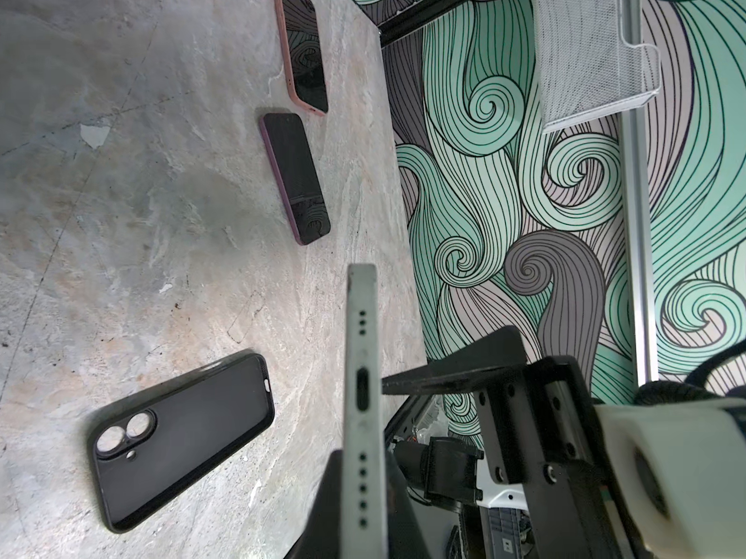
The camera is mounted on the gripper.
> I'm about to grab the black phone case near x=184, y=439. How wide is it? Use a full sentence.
From the image, the width of the black phone case near x=184, y=439 is estimated at 3.4 in.
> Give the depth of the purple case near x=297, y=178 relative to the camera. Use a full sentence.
The purple case near x=297, y=178 is at a depth of 15.6 in.
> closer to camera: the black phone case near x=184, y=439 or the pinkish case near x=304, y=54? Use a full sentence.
Between the black phone case near x=184, y=439 and the pinkish case near x=304, y=54, the one more in the foreground is the black phone case.
